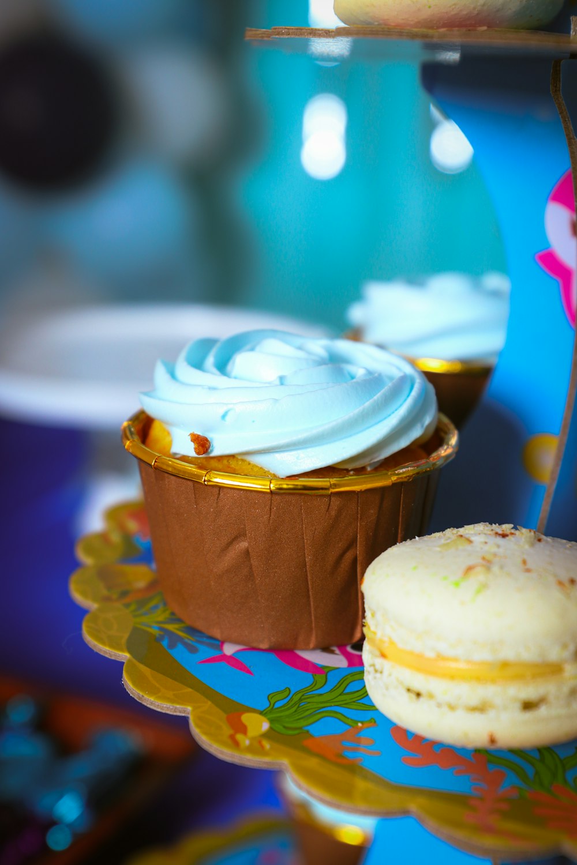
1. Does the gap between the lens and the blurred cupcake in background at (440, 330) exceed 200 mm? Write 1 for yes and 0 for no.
1
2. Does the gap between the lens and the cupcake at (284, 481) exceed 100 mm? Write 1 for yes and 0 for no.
1
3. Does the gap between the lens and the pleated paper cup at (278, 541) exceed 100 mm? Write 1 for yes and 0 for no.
1
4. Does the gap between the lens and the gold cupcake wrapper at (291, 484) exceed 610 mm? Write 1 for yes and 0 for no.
0
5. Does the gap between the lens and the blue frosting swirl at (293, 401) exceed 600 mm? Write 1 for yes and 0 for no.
0
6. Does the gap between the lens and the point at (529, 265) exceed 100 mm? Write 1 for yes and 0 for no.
1
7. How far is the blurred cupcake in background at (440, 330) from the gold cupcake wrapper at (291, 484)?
~118 mm
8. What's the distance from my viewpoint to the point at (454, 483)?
It's roughly 356 mm from the lens.
